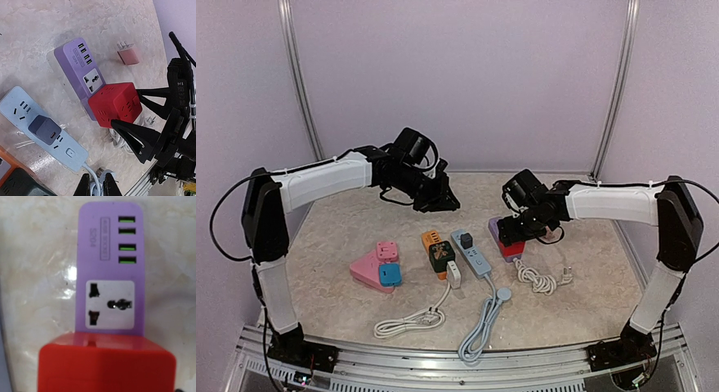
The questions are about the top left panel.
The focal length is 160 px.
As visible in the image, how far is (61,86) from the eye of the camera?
27.2 centimetres

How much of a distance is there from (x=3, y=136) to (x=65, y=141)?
9.7 cm

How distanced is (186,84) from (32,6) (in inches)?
10.11

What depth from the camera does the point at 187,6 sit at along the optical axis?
1.604 ft

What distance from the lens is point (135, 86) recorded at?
42.0 cm

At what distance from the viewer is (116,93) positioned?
24.3 centimetres

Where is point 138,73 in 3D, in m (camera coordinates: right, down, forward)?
(0.109, -0.068, 0.428)

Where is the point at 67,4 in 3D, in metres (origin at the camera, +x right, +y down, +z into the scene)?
(-0.058, -0.181, 0.272)

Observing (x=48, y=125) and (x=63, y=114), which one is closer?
(x=48, y=125)

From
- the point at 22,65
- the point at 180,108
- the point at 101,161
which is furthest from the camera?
the point at 101,161

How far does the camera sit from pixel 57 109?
0.267 meters

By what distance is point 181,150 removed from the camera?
7.60 inches

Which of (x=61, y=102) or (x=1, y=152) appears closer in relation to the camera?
(x=1, y=152)

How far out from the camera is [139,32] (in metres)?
0.439

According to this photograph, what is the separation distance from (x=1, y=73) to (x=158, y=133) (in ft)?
0.761

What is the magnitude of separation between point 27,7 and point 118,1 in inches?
10.04

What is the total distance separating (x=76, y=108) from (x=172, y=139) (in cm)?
17.5

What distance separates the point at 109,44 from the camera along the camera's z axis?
0.350 metres

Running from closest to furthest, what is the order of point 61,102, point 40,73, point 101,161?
1. point 40,73
2. point 61,102
3. point 101,161

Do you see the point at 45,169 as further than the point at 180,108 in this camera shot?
Yes

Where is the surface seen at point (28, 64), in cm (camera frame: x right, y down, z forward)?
(-10.7, -5.2, 23.0)

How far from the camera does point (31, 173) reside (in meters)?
0.201

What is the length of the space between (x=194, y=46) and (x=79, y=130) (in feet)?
1.736
